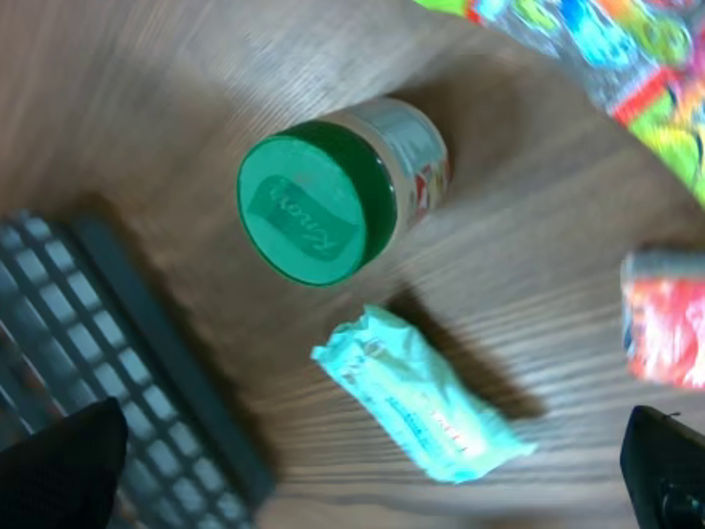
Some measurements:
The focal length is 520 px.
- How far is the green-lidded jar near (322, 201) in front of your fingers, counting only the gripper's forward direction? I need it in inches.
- 4.7 inches.
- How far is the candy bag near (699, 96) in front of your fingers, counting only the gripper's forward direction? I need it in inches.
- 4.6 inches.
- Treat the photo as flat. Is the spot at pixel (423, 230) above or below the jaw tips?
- Above.
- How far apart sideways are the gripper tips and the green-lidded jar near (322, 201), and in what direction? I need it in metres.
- 0.020 metres left.
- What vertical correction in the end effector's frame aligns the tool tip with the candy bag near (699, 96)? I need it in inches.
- 1.6 inches up.
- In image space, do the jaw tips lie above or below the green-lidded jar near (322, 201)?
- Below.
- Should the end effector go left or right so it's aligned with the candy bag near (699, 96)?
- Right.
